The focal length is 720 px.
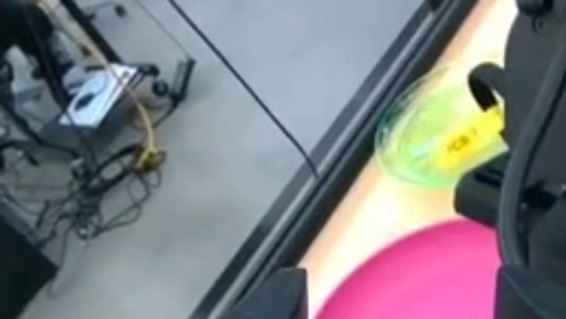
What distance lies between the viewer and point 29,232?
2694mm

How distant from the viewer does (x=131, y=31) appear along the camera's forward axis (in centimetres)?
398.8

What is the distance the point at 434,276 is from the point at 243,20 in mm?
3119

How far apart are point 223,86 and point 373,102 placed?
2.471 meters

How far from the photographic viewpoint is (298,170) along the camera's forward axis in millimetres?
2348

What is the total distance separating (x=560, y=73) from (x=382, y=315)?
28.2cm

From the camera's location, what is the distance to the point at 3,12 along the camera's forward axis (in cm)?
313.5

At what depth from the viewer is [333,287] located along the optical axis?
47.3 cm

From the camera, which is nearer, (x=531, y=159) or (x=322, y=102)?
(x=531, y=159)

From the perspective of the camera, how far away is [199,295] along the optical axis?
214.2 centimetres

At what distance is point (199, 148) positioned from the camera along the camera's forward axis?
2.799m

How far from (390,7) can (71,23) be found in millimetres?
1422

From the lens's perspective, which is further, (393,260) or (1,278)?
(1,278)

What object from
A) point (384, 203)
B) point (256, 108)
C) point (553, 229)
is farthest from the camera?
point (256, 108)

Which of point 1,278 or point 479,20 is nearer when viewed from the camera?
point 479,20

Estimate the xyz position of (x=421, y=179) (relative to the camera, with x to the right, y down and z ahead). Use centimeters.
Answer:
(10.6, 1.5, 53.9)

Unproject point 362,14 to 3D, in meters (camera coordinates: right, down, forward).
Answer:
(0.328, -0.589, 2.912)

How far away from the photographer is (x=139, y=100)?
316.9cm

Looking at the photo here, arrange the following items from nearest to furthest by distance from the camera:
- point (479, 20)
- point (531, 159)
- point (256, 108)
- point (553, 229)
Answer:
1. point (531, 159)
2. point (553, 229)
3. point (479, 20)
4. point (256, 108)

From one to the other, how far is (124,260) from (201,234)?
31.9 cm

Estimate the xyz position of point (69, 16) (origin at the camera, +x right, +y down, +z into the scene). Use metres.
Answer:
(-0.928, -0.624, 3.213)

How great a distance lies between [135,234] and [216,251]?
0.456m

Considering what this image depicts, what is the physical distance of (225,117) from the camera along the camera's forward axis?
9.393 ft
